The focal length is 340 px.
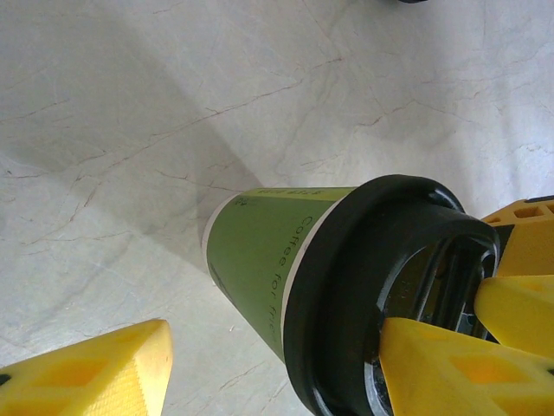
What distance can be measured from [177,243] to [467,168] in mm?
285

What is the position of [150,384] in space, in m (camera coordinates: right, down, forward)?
(-0.028, 0.041, 0.079)

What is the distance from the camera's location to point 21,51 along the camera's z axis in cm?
13.5

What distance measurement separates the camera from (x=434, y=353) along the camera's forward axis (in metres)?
0.070

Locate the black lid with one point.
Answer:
[346,287]

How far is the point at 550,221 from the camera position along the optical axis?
13.9cm

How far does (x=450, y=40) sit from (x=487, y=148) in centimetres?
12.1

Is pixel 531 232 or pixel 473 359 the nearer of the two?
pixel 473 359

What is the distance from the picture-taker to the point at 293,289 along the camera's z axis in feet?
0.319

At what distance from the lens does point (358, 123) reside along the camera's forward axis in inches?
9.47

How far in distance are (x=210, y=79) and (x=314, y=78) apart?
2.79 inches

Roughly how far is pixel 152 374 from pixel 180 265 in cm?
10.7

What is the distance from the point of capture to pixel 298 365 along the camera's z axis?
9.4 centimetres

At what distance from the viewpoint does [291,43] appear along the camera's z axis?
202mm

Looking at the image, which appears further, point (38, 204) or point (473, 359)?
point (38, 204)

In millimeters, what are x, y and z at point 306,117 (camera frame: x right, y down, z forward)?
(22, -58, 216)

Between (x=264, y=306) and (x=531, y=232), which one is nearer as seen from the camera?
(x=264, y=306)

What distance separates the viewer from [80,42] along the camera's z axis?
146 millimetres
